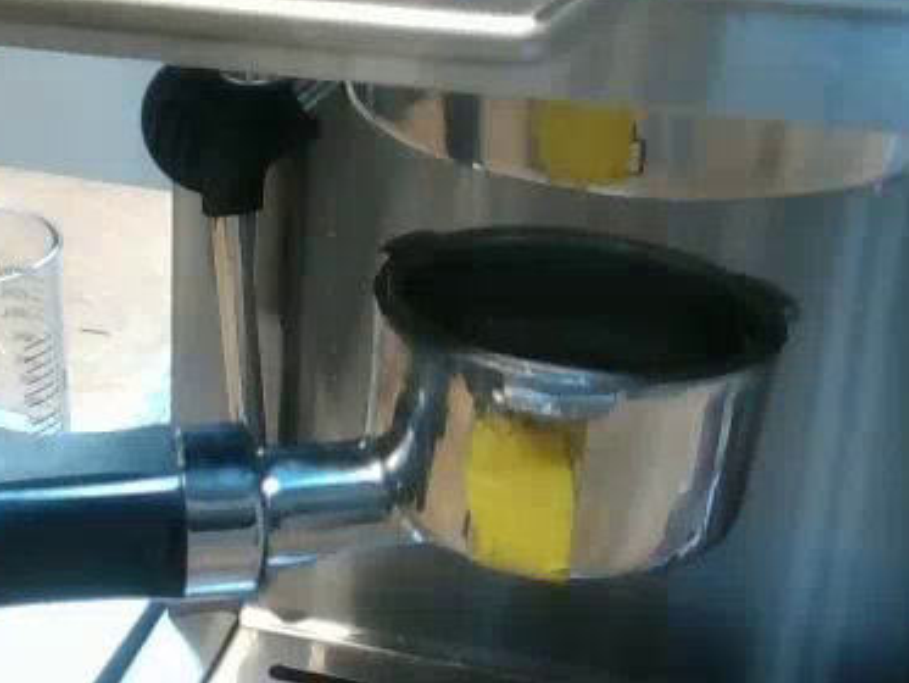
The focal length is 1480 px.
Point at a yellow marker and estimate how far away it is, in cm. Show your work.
Position in the image: (525, 462)
Edge pixels: (466, 490), (575, 502)
Size in the image = √((575 − 466)² + (502 − 490)²) = 110 px
Real size ≈ 1.5 cm
Depth = focal length × real size ÷ size in the image = 1480 × 1.5 ÷ 110 = 20.2 cm
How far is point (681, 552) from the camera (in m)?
0.21
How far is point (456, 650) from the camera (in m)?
0.34
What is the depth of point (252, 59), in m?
0.17
